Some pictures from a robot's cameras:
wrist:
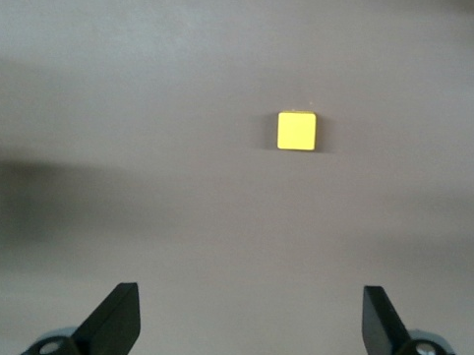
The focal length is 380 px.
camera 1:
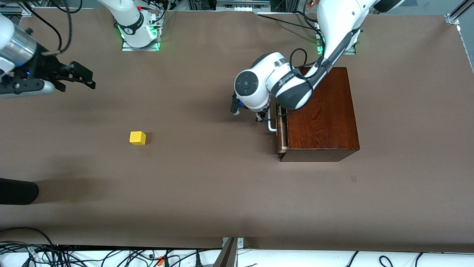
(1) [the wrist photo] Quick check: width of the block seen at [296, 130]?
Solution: 5.3cm
